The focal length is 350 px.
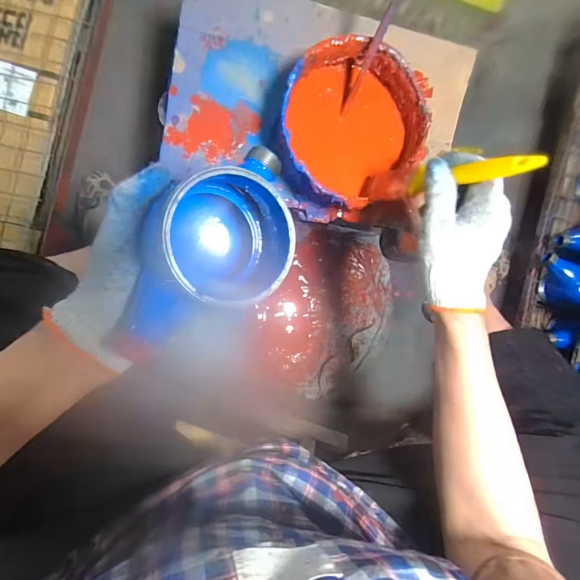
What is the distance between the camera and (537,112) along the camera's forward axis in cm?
77.4

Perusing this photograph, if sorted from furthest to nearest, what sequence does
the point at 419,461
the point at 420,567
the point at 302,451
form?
the point at 419,461
the point at 302,451
the point at 420,567

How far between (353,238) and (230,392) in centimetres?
38.5

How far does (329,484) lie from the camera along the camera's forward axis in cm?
35.4

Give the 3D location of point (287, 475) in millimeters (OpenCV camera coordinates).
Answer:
(-2, 184, 347)

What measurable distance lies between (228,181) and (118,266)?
0.292ft

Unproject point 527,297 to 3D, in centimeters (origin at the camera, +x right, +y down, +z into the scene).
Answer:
(44.5, 1.4, 65.5)

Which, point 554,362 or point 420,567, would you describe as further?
point 554,362

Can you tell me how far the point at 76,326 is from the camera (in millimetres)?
227

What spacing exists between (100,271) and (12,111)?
48.9cm

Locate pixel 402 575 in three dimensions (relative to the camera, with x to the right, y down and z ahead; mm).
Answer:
(65, 164, 199)

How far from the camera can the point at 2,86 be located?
0.52 m

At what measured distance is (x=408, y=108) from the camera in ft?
1.33

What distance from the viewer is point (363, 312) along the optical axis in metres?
0.71

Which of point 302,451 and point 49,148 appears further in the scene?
point 49,148

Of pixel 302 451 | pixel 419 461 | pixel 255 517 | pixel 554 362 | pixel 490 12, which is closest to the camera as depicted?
pixel 255 517

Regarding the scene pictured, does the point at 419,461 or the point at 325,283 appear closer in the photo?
the point at 419,461

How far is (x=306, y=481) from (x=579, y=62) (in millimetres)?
919

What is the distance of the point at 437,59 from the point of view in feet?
1.50

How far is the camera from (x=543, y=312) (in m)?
0.65

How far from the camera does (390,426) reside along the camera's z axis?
2.340 ft

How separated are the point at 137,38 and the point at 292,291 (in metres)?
0.59

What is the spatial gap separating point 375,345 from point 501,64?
70.8 cm
